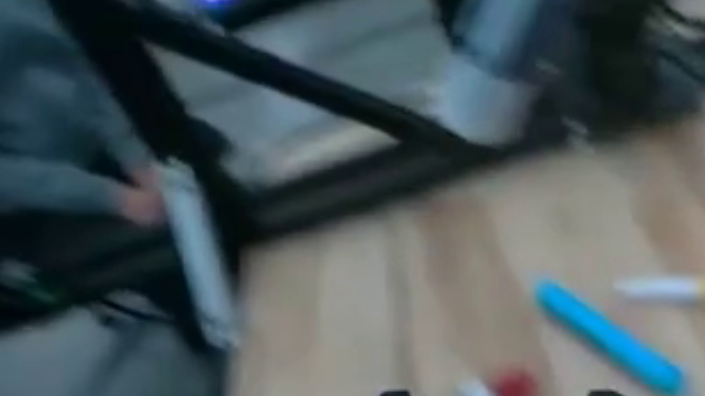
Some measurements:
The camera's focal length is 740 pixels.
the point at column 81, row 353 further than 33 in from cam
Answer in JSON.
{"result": true}
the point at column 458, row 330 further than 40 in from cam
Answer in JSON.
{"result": false}
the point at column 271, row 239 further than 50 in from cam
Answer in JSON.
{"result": false}
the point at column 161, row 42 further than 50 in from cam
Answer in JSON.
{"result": false}
